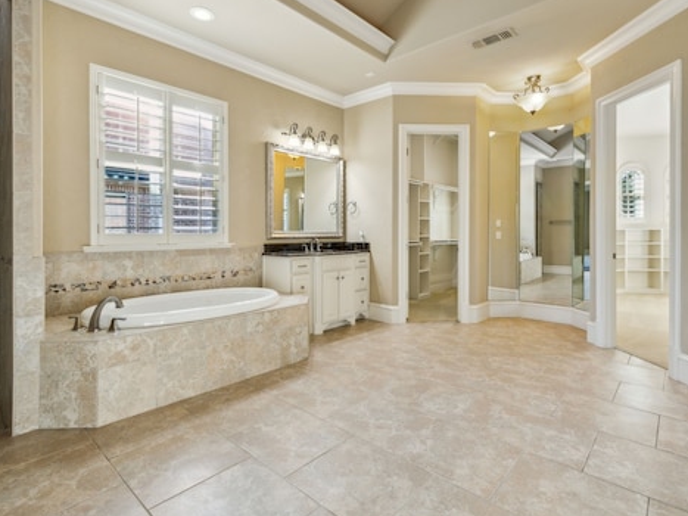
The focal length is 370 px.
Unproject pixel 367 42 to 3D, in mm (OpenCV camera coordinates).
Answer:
(231, -2125, 3489)

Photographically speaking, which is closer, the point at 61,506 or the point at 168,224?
the point at 61,506

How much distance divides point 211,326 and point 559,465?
2.17 metres

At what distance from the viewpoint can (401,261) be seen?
4491mm

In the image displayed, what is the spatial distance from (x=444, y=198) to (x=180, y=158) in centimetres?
491

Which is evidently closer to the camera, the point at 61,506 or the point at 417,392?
the point at 61,506

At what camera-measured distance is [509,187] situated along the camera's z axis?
4.82 metres

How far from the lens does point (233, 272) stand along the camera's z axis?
375cm

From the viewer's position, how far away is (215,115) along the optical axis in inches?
139

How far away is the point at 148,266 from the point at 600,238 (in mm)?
4164

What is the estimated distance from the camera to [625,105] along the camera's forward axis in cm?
503

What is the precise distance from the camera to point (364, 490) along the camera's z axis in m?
1.65

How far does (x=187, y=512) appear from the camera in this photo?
60.1 inches

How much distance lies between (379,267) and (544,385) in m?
2.27

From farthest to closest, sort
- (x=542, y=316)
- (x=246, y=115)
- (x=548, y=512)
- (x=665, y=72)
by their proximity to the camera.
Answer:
1. (x=542, y=316)
2. (x=246, y=115)
3. (x=665, y=72)
4. (x=548, y=512)

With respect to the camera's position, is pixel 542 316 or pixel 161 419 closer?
pixel 161 419

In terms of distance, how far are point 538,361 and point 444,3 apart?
3287mm

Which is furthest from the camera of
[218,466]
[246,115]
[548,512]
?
[246,115]

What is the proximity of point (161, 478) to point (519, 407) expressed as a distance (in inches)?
80.5

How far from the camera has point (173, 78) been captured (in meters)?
3.22

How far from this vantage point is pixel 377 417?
7.45 feet

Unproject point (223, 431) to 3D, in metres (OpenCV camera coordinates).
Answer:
(-0.67, 0.95, 2.12)

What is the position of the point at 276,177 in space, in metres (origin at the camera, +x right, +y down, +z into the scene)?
(-0.76, -0.91, 4.08)
